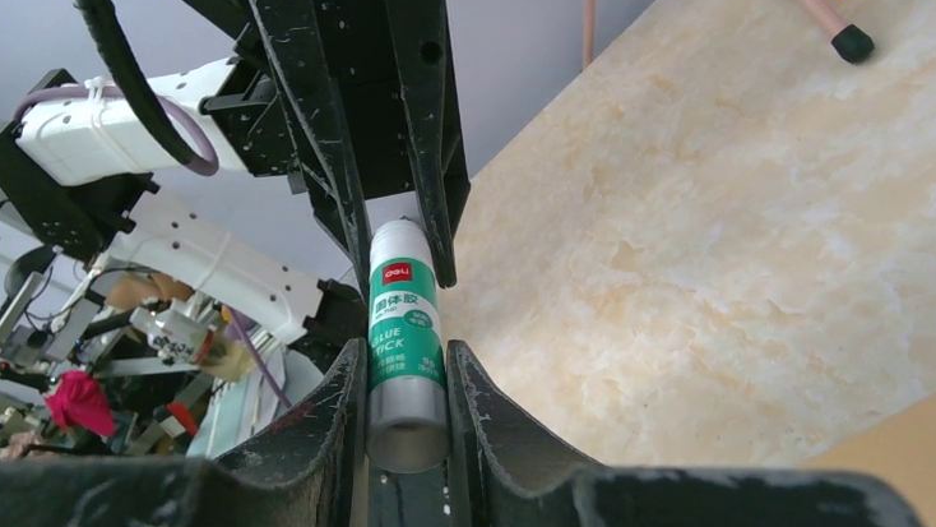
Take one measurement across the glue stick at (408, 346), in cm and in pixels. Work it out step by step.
Real span ≈ 1.7 cm
Edge pixels: (370, 346), (441, 346)
Span in the image = 441 - 370 = 71 px
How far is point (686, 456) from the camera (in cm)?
36.3
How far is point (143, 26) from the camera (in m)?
0.669
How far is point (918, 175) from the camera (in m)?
0.344
